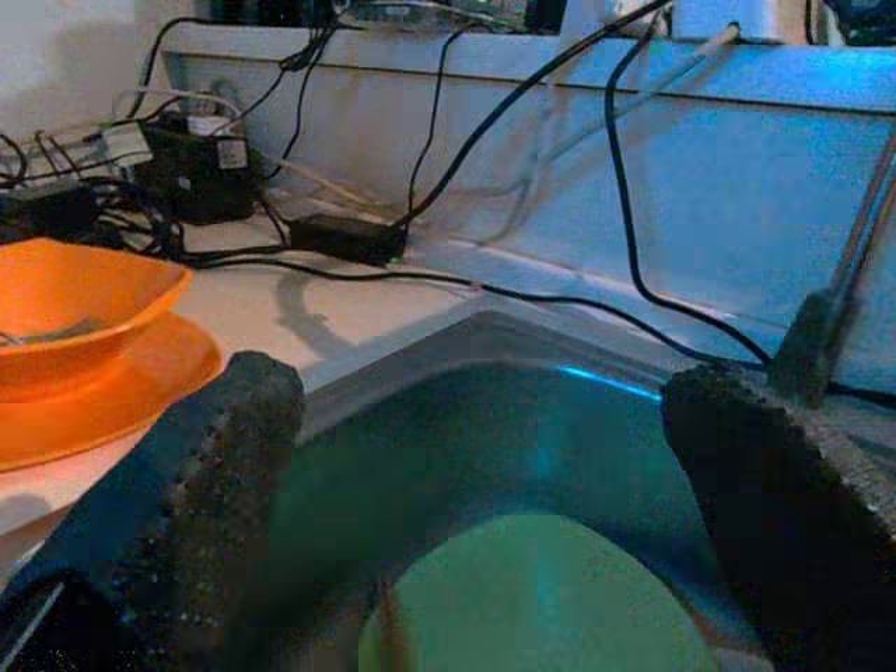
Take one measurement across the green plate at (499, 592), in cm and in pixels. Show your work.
Actual size ≈ 19.7 cm
Edge pixels: (396, 592), (669, 592)
Size in pixels = 669 - 396 = 273 px
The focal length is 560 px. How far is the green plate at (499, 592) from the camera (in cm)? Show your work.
Depth = focal length × actual size / size in pixels = 560 × 19.7 / 273 = 40.4 cm
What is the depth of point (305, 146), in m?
0.676
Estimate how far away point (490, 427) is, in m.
0.444
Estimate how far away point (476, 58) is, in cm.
48.6
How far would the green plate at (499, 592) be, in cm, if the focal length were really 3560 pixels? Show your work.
Depth = focal length × actual size / size in pixels = 3560 × 19.7 / 273 = 256.9 cm
